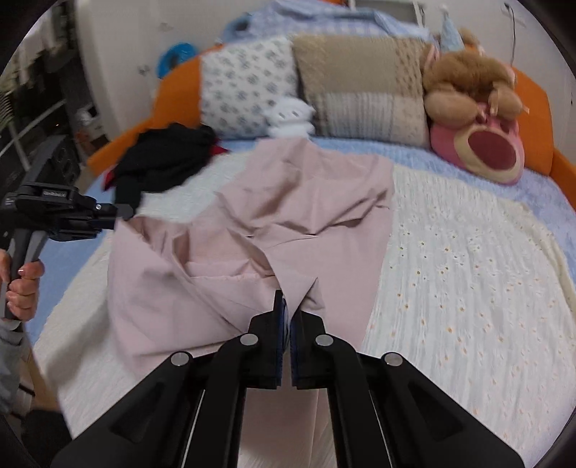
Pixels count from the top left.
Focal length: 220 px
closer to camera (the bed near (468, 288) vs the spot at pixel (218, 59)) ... The bed near (468, 288)
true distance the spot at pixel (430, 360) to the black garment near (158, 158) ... 0.750 m
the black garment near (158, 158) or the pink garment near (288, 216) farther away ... The black garment
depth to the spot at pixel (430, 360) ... 0.181 m
